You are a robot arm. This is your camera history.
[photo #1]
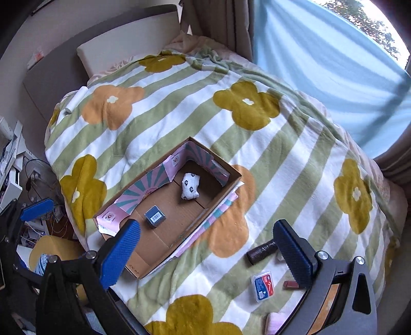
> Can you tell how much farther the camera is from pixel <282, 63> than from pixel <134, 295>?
0.442 m
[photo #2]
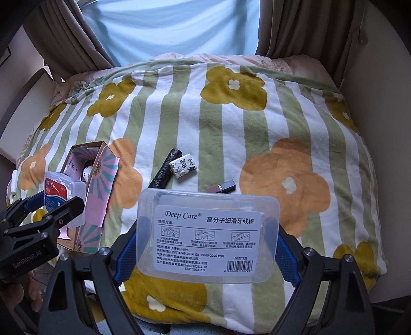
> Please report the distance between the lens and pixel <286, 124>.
0.417 m
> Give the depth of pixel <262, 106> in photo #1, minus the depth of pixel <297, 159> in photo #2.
0.150 m
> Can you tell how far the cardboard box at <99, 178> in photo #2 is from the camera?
0.372 m
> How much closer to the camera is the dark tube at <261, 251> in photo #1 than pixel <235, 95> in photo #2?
0.148 m
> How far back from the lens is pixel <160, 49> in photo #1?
0.731 m
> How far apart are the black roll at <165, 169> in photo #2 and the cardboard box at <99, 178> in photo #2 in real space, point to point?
0.198 m
